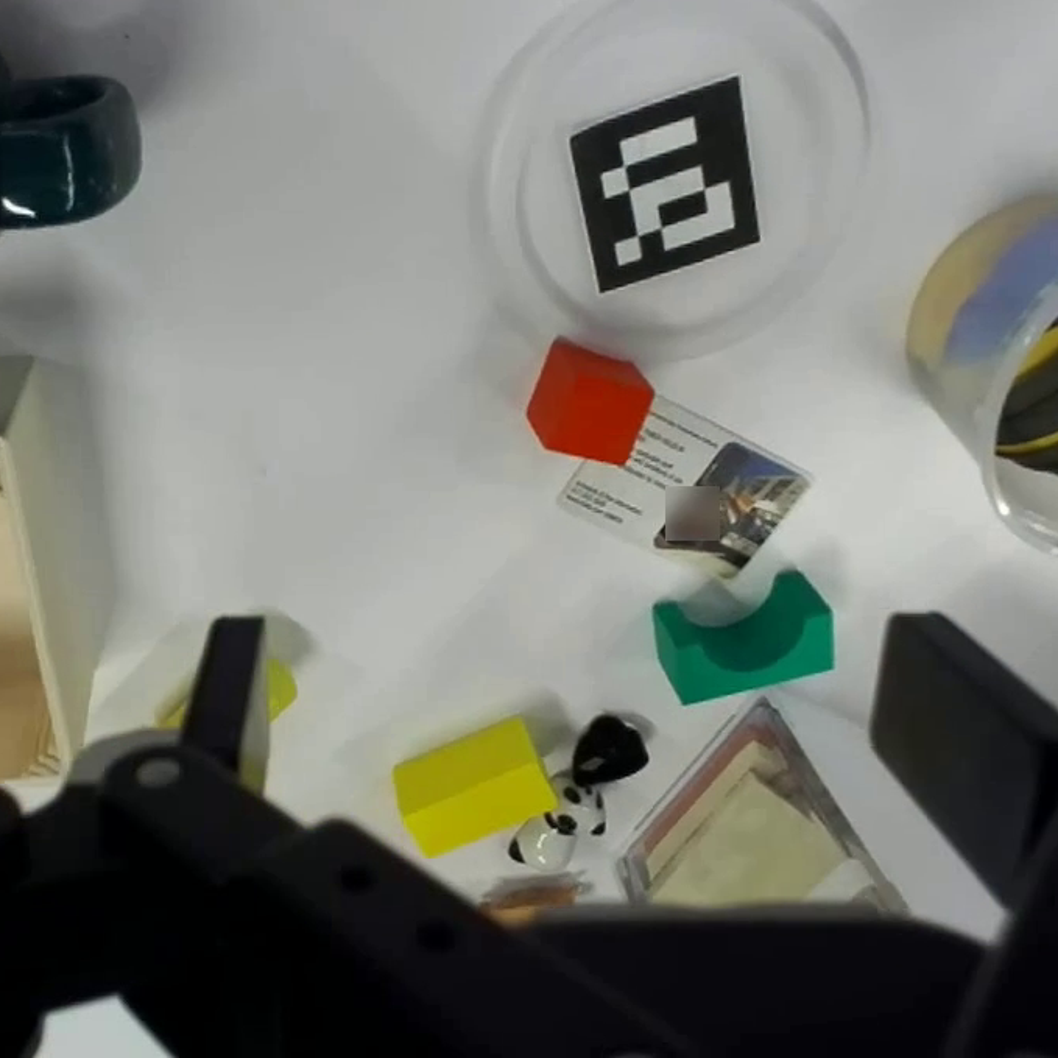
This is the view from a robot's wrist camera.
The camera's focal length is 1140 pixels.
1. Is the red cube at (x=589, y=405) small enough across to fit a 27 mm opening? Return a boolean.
false
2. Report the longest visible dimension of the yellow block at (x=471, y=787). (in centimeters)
6.0 cm
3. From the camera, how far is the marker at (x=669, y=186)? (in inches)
14.5 in
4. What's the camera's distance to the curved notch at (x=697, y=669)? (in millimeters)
433 mm
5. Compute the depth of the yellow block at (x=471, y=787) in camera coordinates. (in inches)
18.1 in
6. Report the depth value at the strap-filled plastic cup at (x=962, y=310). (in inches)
14.3 in
